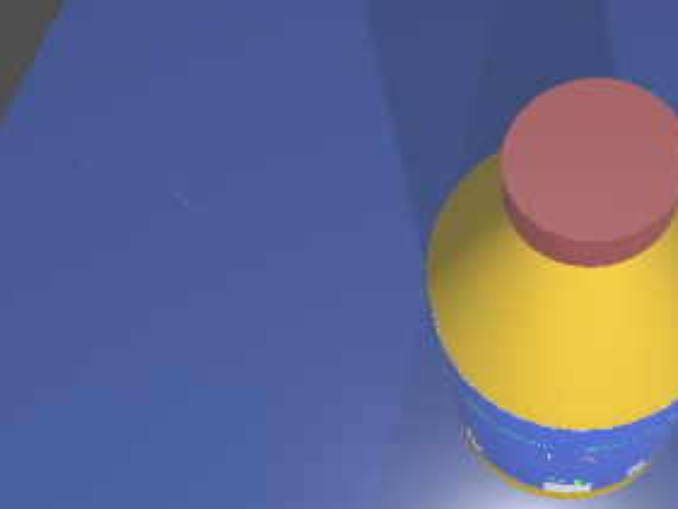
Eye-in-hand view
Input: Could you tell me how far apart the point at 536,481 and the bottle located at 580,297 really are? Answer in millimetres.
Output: 127 millimeters
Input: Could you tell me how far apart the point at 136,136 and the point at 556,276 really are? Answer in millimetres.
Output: 240 millimeters
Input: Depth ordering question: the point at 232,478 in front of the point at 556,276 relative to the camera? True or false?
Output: false
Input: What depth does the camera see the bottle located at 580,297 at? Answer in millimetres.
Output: 220 millimeters
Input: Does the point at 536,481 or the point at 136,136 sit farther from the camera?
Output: the point at 136,136
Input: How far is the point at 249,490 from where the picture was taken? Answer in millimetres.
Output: 372 millimeters
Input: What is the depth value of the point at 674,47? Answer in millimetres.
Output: 403 millimeters
